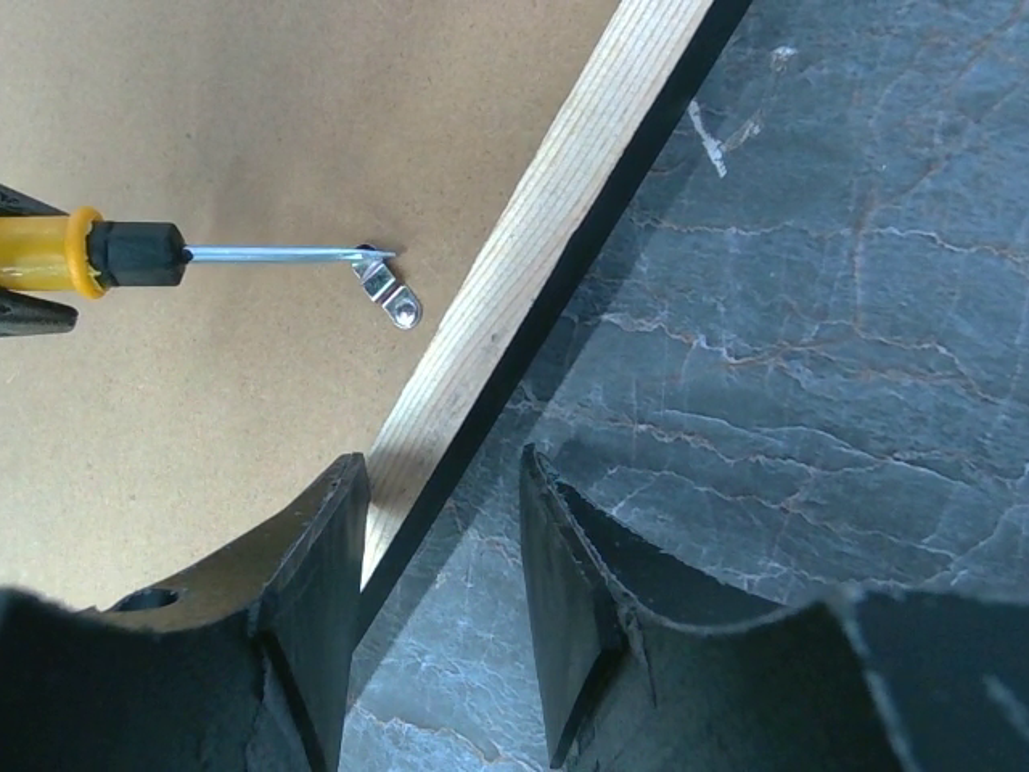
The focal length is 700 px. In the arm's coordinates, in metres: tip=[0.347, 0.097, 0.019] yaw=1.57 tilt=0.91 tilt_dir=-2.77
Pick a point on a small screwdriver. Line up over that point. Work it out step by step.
Small screwdriver: pixel (81, 253)
Where the gripper would land: (442, 466)
Gap right in the image ≈ -0.063 m
Gap up in the image ≈ 0.045 m
Image right, in the arm's axes = (cos(yaw), sin(yaw)) = (cos(1.57), sin(1.57)) = (0.001, 1.000)
Image up, in the arm's axes = (-sin(yaw), cos(yaw)) = (-1.000, 0.001)
Move = gap right × image right + gap up × image up = -0.063 × (0.001, 1.000) + 0.045 × (-1.000, 0.001) = (-0.045, -0.063) m
Target = tip + move = (0.347, 0.097) + (-0.045, -0.063) = (0.302, 0.034) m
Distance to move = √((-0.045)² + (-0.063)²) = 0.077 m
Lined up before the move (within 0.02 m)? 0.077 ≥ 0.02, so no
